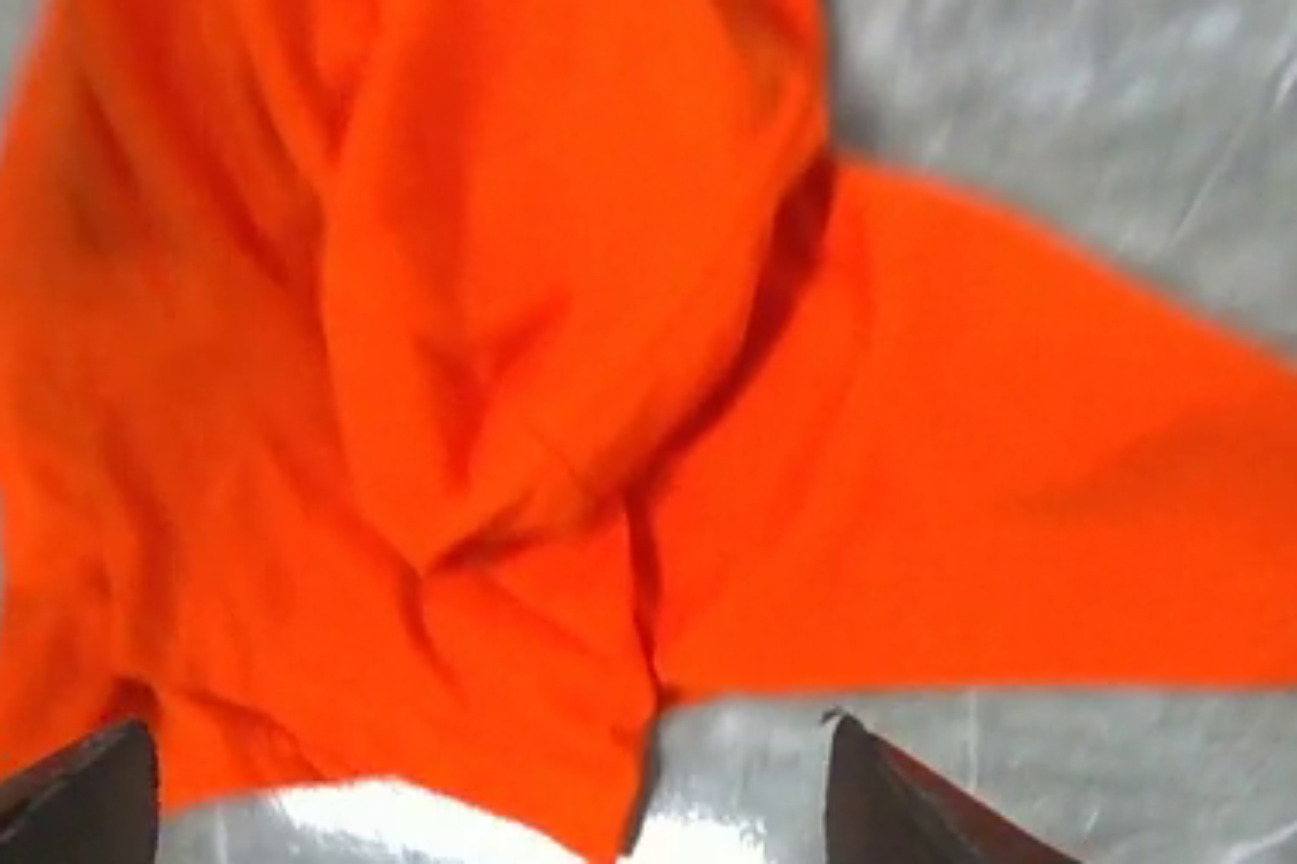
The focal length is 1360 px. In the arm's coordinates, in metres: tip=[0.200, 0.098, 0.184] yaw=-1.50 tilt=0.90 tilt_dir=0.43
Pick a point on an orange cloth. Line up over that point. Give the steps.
Orange cloth: at (462, 390)
Where the gripper would land: (839, 635)
Gap right in the picture ~ -0.082 m
Gap up in the picture ~ 0.057 m
Picture right, in the arm's axes = (cos(yaw), sin(yaw)) = (cos(-1.50), sin(-1.50)) = (0.071, -0.997)
Picture up, in the arm's axes = (-sin(yaw), cos(yaw)) = (0.997, 0.071)
Move = gap right * picture right + gap up * picture up = -0.082 * (0.071, -0.997) + 0.057 * (0.997, 0.071) = (0.051, 0.086) m
Goal = tip + move = (0.200, 0.098) + (0.051, 0.086) = (0.251, 0.184) m
Distance to move = sqrt(0.051**2 + 0.086**2) = 0.100 m
Lined up before the move (within 0.02 m)? 0.100 >= 0.02, so no
